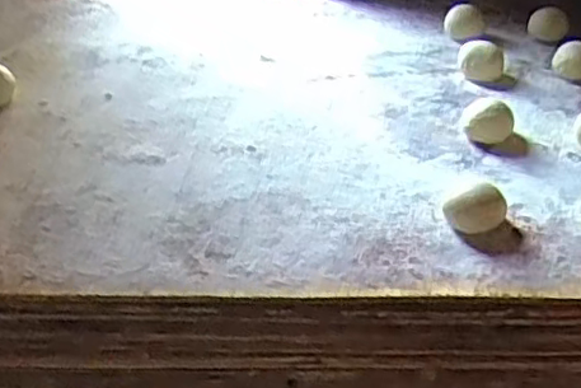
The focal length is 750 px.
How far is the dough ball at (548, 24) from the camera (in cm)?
64.4
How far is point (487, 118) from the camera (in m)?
0.50
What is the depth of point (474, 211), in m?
0.41
